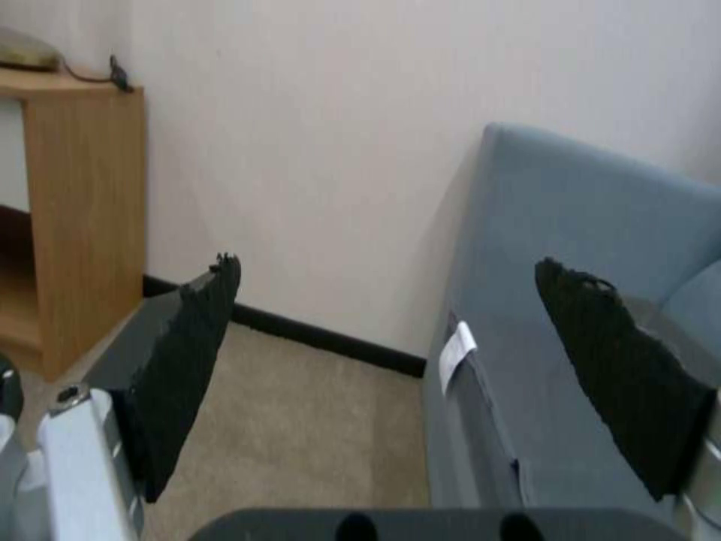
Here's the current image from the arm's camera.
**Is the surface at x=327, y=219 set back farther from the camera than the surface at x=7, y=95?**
Yes.

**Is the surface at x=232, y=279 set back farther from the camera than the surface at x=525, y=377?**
No.

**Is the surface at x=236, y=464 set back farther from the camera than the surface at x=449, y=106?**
No.

